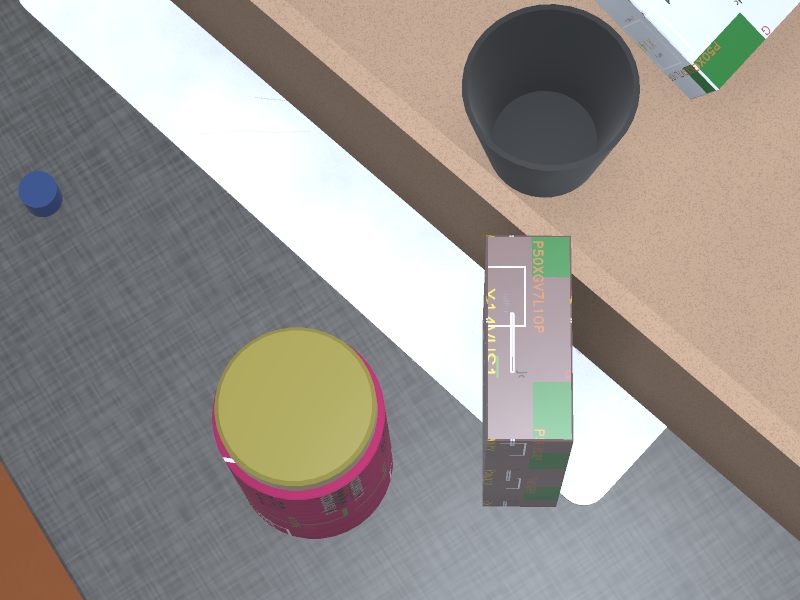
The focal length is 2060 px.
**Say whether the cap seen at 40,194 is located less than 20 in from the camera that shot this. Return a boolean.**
False

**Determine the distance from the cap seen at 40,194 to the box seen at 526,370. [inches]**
13.0

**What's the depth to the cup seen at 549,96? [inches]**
44.3

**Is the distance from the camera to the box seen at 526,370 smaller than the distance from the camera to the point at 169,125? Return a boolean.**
True

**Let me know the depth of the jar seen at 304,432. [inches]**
37.0

